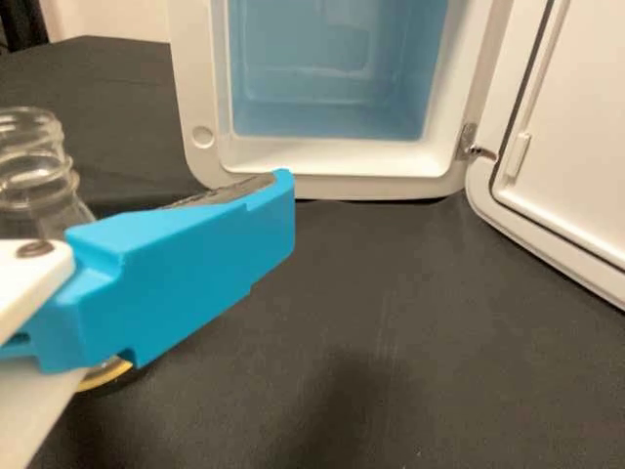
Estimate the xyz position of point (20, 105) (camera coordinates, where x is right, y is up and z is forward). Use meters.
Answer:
(-0.440, 0.199, 0.655)

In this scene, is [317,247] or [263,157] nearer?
[317,247]

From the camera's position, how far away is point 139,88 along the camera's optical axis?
73.8 cm

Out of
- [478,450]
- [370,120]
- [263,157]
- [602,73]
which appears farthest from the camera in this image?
[370,120]

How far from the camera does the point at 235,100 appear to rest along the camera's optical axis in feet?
1.600

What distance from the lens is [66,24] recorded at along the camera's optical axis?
120.4 centimetres

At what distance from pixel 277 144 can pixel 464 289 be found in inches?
9.79

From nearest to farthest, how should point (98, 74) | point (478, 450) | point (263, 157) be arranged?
point (478, 450) → point (263, 157) → point (98, 74)

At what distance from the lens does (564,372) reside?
0.242 meters

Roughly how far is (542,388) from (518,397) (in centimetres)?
1.7

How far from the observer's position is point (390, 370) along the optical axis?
240 millimetres

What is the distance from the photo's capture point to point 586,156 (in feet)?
0.944

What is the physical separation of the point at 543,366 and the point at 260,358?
0.532 ft

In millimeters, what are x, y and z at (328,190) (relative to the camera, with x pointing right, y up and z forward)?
(19, 43, 403)

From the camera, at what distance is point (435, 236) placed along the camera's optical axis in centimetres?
35.5

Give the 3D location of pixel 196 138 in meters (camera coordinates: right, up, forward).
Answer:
(-0.098, 0.085, 0.373)

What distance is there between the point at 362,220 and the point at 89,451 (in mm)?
261

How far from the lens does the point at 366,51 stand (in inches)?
20.97

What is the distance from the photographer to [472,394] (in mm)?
228

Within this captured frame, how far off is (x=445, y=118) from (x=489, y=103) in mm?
60

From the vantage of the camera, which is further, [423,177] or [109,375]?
[423,177]

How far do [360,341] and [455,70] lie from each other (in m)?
0.264
